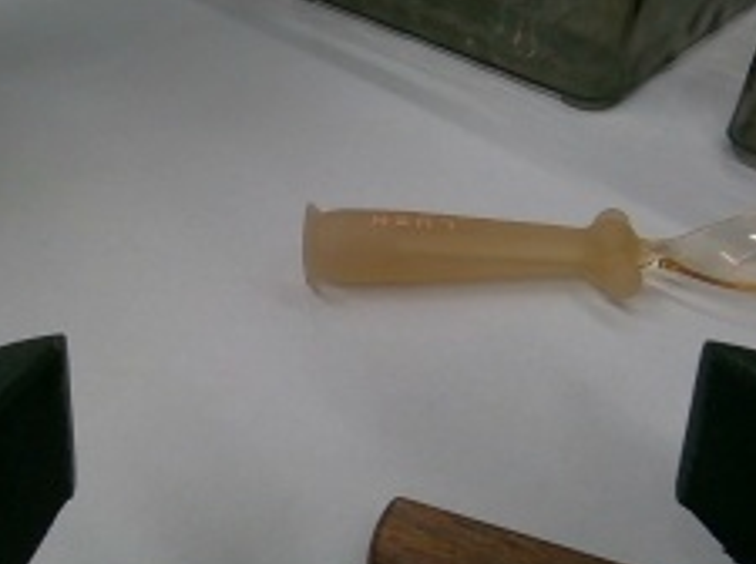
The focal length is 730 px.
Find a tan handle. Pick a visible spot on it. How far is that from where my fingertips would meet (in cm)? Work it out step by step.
Where the fingertips would meet: pixel (359, 358), depth ≈ 11.2 cm
Tan handle: pixel (367, 246), depth ≈ 17.5 cm
Forward = object depth - fingertip depth = 17.5 - 11.2 = 6.3 cm
Right of the fingertips ≈ 0.7 cm
Down from the fingertips ≈ -2.3 cm
Straight-line distance = √(forward² + right² + down²) = √(6.3² + 0.7² + (-2.3)²) = 6.7 cm
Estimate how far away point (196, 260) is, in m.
0.200
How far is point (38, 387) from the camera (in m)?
0.083
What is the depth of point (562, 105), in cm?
22.5
